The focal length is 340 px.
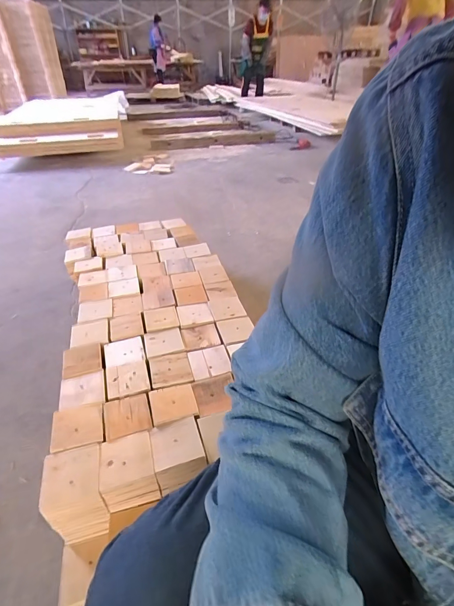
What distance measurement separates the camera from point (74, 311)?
136.4cm

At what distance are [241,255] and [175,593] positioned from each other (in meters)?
1.597

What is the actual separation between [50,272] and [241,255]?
955 mm

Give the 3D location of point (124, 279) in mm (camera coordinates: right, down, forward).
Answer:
(-332, -76, 1092)

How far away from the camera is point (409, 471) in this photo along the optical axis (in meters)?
0.200

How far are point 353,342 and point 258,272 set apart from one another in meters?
1.224

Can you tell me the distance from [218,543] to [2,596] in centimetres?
73.4

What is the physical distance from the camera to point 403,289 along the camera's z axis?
173 millimetres

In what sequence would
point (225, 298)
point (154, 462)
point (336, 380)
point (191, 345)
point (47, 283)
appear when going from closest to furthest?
point (336, 380), point (154, 462), point (191, 345), point (225, 298), point (47, 283)

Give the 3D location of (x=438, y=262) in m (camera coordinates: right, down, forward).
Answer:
(0.101, -0.019, 0.163)

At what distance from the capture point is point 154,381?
756mm

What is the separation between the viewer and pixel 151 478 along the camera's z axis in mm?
592

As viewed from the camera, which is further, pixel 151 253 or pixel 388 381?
pixel 151 253

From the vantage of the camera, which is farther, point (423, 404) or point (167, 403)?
point (167, 403)

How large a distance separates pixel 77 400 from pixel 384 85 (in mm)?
765

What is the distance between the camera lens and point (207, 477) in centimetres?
32.8

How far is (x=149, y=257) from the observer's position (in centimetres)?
121.1

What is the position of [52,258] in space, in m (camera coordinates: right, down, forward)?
(-0.919, -0.237, 1.785)

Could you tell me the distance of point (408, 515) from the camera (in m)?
0.205

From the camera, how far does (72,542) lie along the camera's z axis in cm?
63.0

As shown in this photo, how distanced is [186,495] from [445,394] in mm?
244

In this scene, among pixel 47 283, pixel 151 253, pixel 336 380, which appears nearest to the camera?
pixel 336 380

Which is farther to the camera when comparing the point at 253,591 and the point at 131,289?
the point at 131,289
